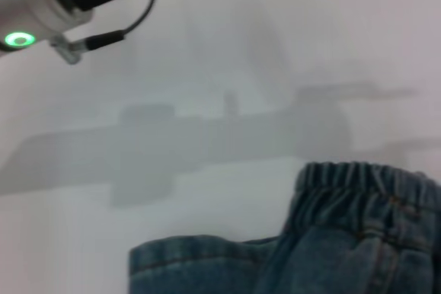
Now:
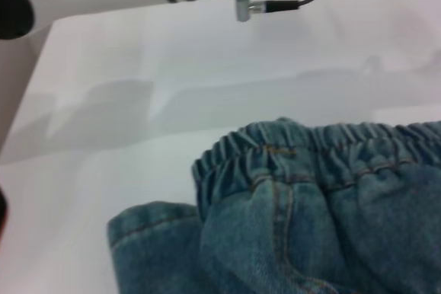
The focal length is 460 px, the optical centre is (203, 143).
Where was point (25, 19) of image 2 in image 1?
out of view
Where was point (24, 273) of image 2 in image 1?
out of view
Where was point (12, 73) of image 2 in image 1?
out of view
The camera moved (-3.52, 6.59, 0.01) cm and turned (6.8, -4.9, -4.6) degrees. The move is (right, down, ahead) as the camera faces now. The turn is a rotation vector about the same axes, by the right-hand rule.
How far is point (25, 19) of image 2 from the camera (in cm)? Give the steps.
In image 1: out of view, so can't triangulate
Depth by eye ~ 29.2 cm
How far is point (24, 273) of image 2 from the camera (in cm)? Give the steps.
In image 1: out of view, so can't triangulate
Depth by eye ~ 26.8 cm
